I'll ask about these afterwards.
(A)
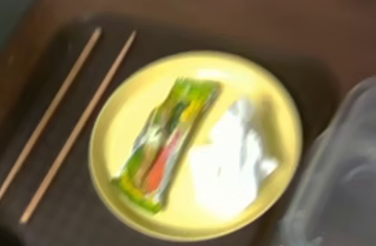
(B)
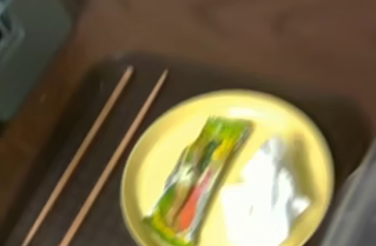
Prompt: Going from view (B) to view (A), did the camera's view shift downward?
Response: yes

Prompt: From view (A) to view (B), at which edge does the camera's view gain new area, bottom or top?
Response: top

